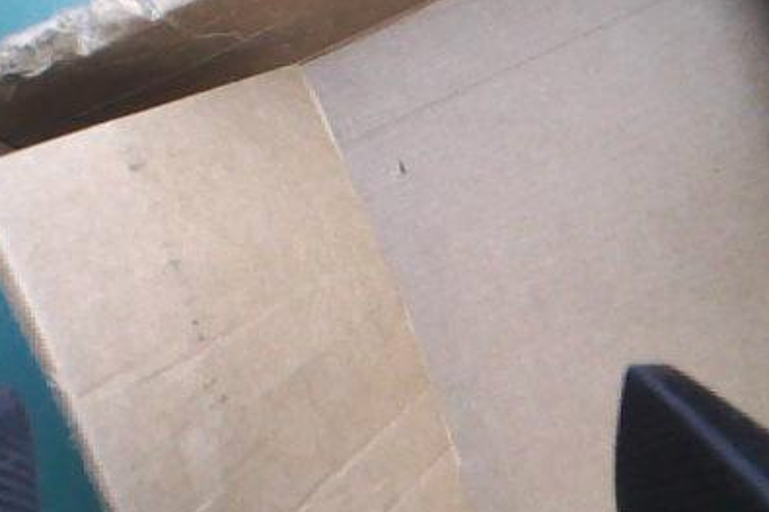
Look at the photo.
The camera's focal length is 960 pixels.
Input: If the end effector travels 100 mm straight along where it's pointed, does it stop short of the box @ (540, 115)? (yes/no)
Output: yes
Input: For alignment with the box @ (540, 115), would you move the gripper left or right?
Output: right
